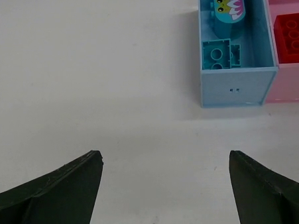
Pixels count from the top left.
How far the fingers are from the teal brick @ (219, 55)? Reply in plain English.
Around 18.4 cm, I'd say.
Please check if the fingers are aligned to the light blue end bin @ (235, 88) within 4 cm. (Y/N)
N
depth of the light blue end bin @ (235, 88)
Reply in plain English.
Maybe 28.0 cm.
